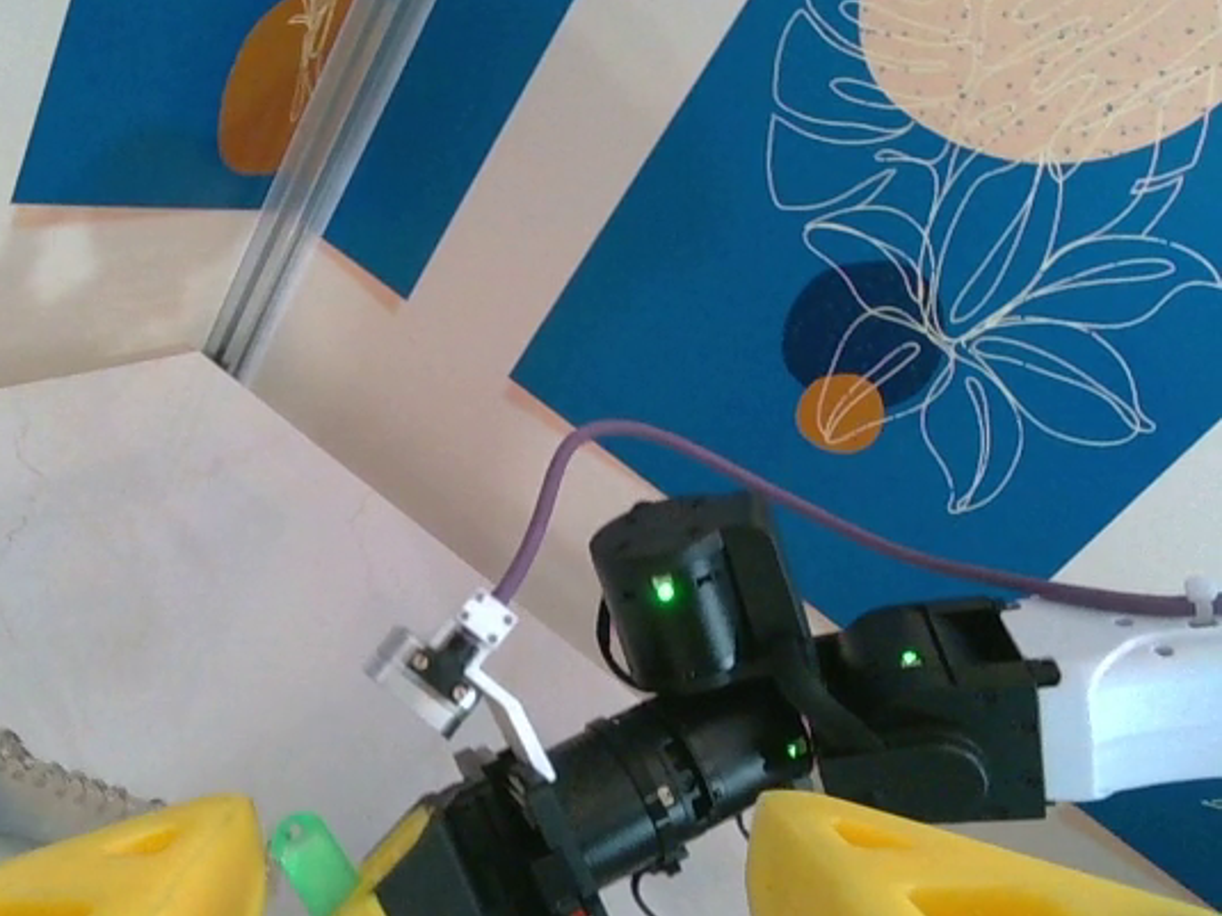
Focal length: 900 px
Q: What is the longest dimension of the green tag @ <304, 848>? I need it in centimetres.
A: 3.7 centimetres.
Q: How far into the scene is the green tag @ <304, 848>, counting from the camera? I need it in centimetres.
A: 33.0 centimetres.
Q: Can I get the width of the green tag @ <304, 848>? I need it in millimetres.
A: 22 millimetres.
